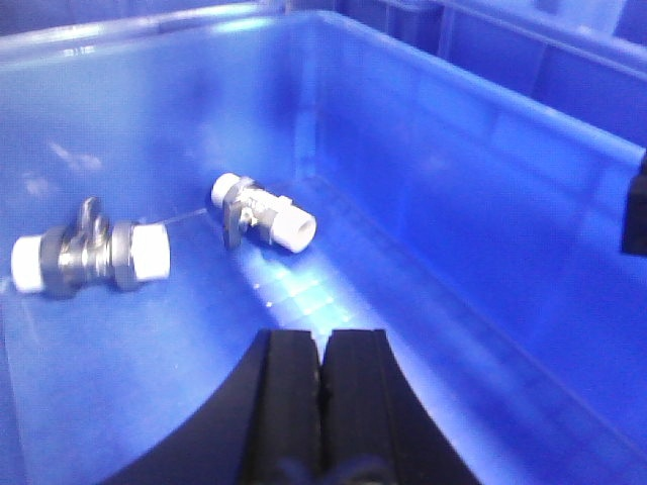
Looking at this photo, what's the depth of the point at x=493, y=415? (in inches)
12.1 in from the camera.

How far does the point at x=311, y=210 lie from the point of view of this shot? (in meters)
The point at x=311, y=210 sits about 0.451 m away.

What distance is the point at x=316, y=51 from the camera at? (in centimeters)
44.0 cm from the camera.

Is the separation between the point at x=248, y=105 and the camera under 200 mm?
no

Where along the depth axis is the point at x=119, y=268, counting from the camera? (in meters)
Looks like 0.357 m.

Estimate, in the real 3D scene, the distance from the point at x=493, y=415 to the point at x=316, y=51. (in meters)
Estimated: 0.319 m.

